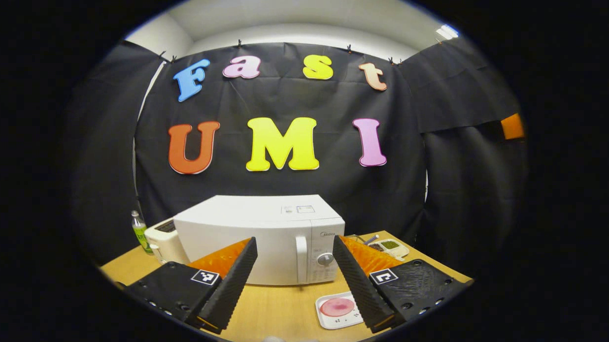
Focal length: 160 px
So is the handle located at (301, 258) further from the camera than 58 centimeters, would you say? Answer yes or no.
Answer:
no
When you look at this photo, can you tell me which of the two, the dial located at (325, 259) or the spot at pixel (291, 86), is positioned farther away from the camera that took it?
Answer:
spot at pixel (291, 86)
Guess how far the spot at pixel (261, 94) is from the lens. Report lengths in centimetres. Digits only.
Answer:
71.4
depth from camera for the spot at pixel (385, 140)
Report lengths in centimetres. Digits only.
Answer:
78.8
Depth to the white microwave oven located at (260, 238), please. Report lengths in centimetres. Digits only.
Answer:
27.4
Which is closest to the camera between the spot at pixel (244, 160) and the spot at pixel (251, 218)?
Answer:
spot at pixel (251, 218)
